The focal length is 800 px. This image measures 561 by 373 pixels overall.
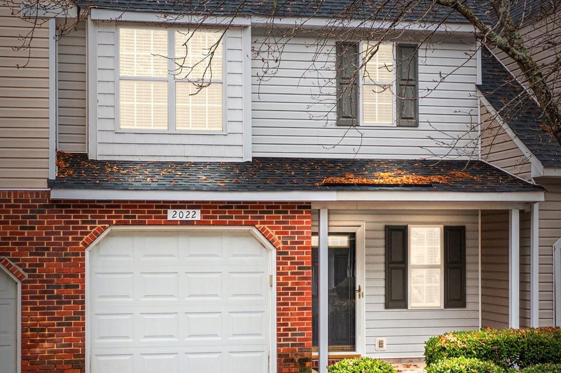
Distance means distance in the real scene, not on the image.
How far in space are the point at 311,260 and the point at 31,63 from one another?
5.09m

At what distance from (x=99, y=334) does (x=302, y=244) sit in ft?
10.1

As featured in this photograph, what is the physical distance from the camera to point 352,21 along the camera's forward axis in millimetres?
12547

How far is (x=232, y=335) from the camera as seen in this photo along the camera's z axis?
1125cm

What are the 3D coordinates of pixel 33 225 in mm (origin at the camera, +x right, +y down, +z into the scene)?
(-3254, 509, 10341)

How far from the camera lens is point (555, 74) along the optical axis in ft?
45.4

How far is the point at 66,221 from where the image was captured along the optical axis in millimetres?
10471

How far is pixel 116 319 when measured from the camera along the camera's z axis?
10882 millimetres

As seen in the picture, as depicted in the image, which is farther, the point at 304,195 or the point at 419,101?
the point at 419,101

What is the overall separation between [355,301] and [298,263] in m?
2.71

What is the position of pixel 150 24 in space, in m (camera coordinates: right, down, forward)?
(-1.89, -2.36, 11.46)

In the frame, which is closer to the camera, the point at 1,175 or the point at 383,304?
the point at 1,175

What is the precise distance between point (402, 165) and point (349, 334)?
3.07 m

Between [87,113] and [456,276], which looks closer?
[87,113]

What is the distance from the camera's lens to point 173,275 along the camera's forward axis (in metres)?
11.1

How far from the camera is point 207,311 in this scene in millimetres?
11193

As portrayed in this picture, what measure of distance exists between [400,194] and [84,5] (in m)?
5.14

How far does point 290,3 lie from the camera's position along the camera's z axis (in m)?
12.4

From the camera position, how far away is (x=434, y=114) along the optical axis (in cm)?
1333

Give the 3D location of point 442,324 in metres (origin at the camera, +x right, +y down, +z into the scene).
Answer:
(2.80, 2.38, 14.00)

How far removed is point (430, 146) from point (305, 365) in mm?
4287
